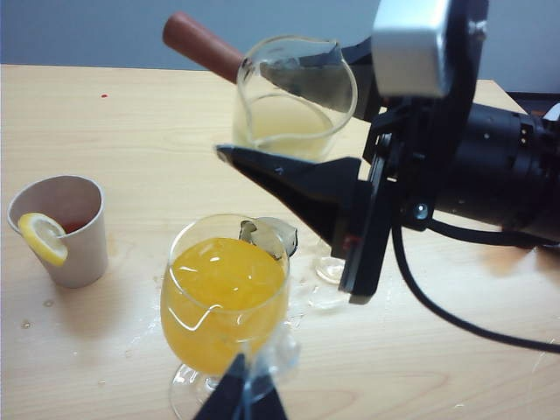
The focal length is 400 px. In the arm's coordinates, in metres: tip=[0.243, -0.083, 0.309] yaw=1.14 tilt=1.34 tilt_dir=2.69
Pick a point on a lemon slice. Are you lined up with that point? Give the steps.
Lemon slice: at (39, 231)
Where the gripper would land if it went straight down: below the picture
Error right in the picture ≈ -0.166 m
Error up in the picture ≈ 0.170 m
Picture right, in the arm's axes = (cos(yaw), sin(yaw)) = (cos(1.14), sin(1.14)) = (0.418, 0.909)
Picture up, in the arm's axes = (-sin(yaw), cos(yaw)) = (-0.909, 0.418)
Move = error right × picture right + error up × picture up = -0.166 × (0.418, 0.909) + 0.170 × (-0.909, 0.418) = (-0.224, -0.080) m
New position = tip + move = (0.243, -0.083) + (-0.224, -0.080) = (0.019, -0.163) m
Length of the move = √((-0.224)² + (-0.080)²) = 0.238 m
Lined up (within 0.02 m)? 0.238 ≥ 0.02, so no
